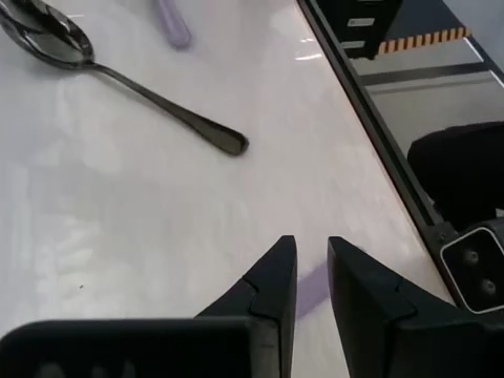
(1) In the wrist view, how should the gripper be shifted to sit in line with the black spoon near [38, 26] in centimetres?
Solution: left: 17.2cm, up: 8.3cm
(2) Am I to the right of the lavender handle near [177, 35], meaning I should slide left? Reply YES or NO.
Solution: YES
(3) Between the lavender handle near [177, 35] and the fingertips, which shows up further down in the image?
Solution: the fingertips
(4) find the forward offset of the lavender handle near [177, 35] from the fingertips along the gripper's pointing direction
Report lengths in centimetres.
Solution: about 21.7cm
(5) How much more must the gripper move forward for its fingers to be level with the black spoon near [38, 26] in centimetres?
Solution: about 15.1cm
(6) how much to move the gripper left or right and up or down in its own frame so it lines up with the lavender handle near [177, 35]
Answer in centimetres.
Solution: left: 9.8cm, up: 8.3cm
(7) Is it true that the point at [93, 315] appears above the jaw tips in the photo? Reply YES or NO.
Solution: NO
